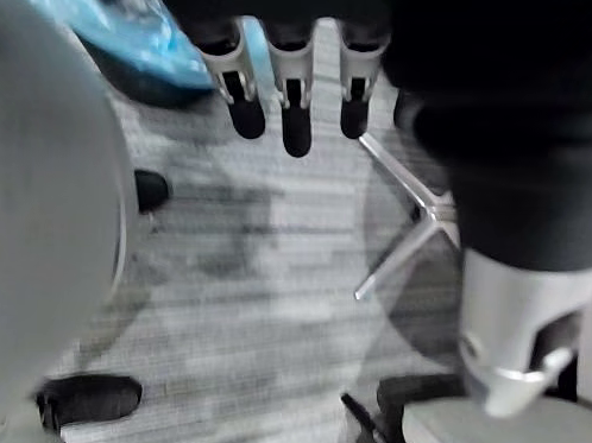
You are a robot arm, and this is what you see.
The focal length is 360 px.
depth from camera for the spot at <491, 397>
Report lengths in centimeters. About 7.6 cm from the camera.
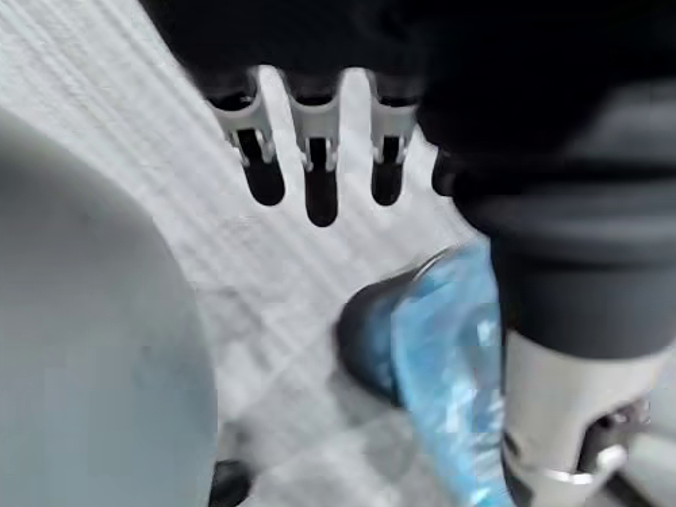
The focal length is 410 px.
depth from camera for the spot at <153, 106>
Report lengths in centimeters. About 57.0 cm from the camera.
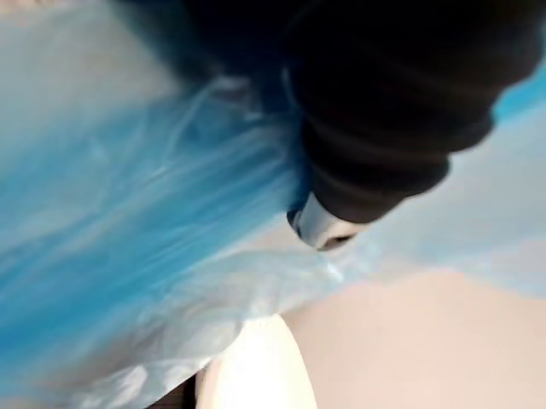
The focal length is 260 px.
depth from camera for the spot at <26, 257>
Report lengths in centimeters. About 8.4 cm from the camera.
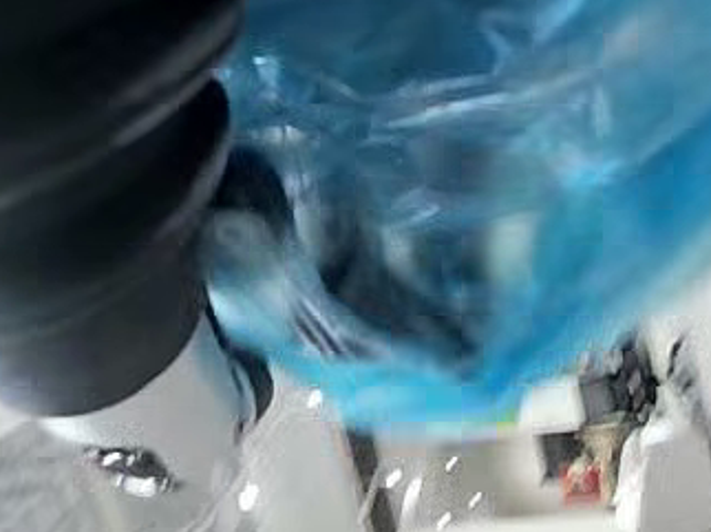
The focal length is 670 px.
depth from camera for the spot at <14, 82>
Report lengths in centimeters. About 14.5 cm from the camera.
